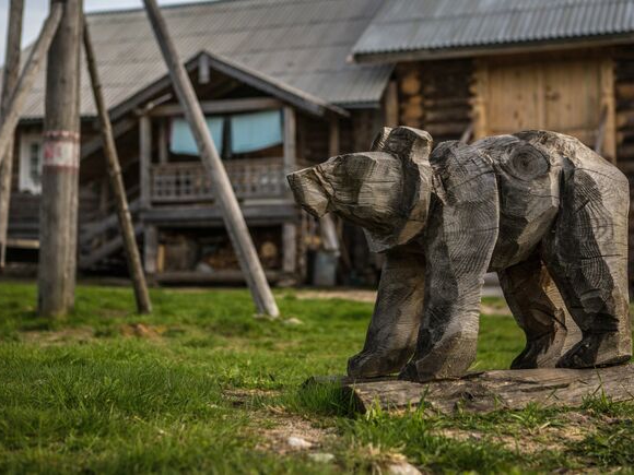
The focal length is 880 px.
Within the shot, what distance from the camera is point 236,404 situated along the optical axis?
434cm

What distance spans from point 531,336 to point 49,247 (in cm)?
596

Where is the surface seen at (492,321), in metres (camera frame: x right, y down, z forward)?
(2.07, 0.99, 10.34)

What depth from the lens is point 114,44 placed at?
82.1 ft

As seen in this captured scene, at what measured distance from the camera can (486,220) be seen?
13.5ft

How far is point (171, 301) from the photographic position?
461 inches

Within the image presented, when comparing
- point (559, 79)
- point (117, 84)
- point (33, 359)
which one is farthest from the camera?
point (117, 84)

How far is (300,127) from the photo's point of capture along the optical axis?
2010 cm

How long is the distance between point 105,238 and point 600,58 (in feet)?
38.3

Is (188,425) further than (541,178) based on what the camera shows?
No

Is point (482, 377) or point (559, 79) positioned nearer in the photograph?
point (482, 377)

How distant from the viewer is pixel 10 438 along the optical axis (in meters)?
3.42

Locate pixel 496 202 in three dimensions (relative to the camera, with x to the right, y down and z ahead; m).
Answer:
(0.85, -0.17, 4.14)

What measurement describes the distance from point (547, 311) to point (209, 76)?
15.6 m

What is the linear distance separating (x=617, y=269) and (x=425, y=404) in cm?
119

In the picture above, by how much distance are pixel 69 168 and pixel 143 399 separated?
5837 mm

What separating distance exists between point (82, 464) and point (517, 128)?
1505 centimetres

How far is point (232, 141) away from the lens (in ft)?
63.8

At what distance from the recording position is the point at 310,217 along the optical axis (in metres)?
18.8

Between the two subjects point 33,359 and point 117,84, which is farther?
point 117,84

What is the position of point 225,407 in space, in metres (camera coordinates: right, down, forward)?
(-0.42, 0.79, 4.11)

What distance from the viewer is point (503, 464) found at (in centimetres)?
322

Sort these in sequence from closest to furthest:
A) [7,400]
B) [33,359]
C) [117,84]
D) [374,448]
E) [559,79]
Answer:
1. [374,448]
2. [7,400]
3. [33,359]
4. [559,79]
5. [117,84]
